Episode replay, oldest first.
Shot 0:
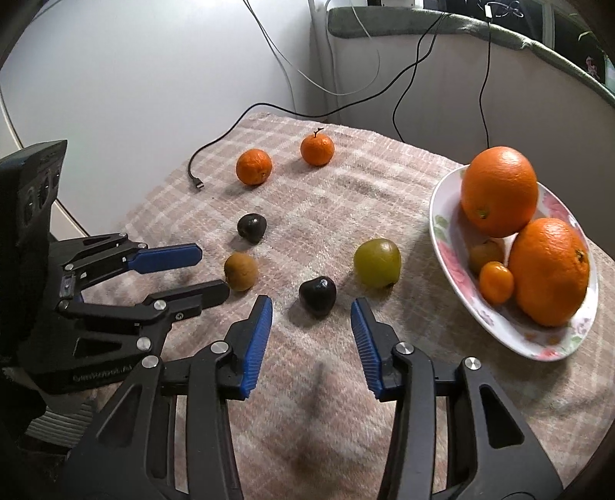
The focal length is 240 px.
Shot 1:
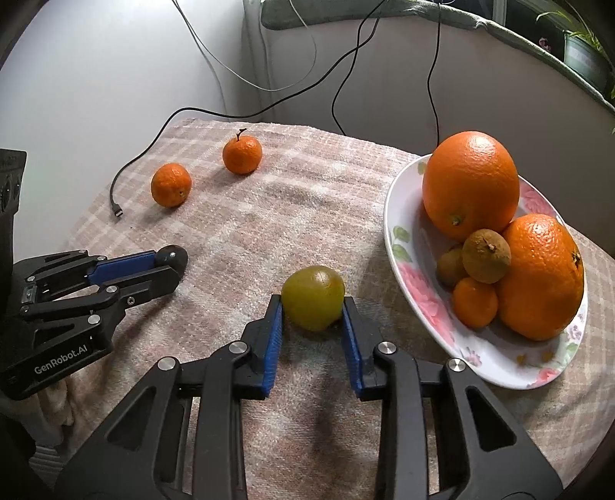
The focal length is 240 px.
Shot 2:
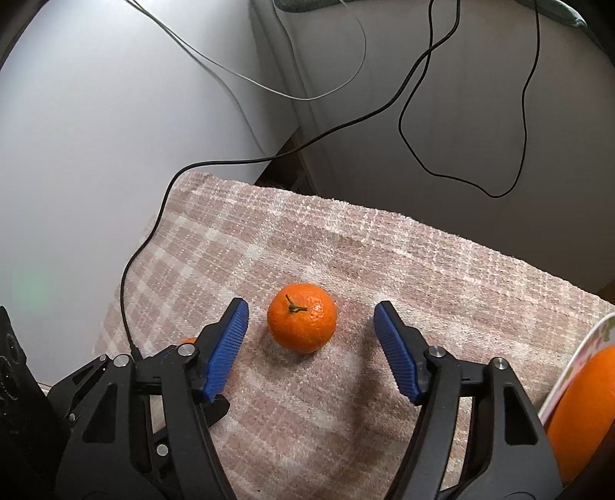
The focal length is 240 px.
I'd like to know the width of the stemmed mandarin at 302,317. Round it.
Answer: Best guess: 0.04m.
